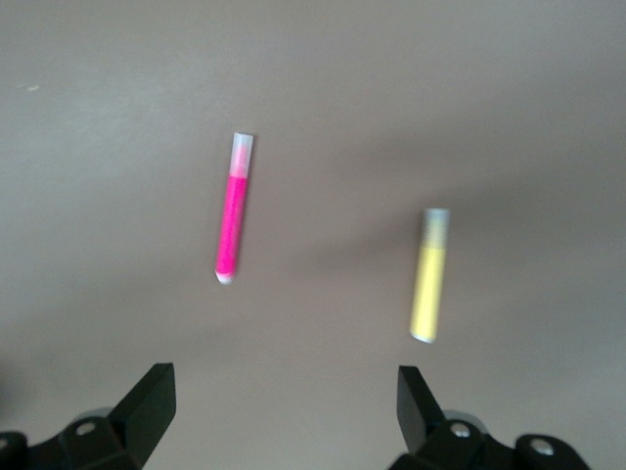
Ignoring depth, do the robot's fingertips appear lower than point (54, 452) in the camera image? No
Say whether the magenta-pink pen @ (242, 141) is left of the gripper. Yes
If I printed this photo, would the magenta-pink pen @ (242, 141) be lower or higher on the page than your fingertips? Higher
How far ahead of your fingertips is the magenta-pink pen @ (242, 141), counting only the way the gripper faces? About 17.0 centimeters
